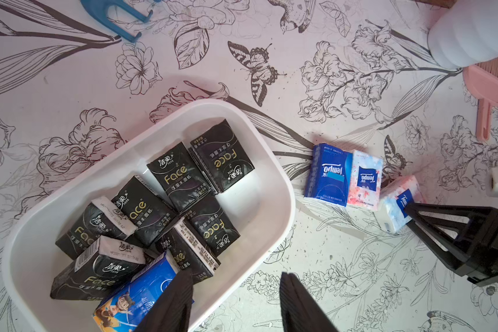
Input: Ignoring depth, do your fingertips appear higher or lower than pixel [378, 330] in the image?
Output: The fingertips are higher in the image.
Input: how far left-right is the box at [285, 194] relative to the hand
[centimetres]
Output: Close to 5.2 cm to the right.
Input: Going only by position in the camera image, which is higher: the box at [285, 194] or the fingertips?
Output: The box at [285, 194] is higher in the camera image.
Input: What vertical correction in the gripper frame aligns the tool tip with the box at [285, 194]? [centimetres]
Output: You'd move 3.0 cm down.
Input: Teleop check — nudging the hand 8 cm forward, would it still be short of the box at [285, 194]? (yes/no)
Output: Yes
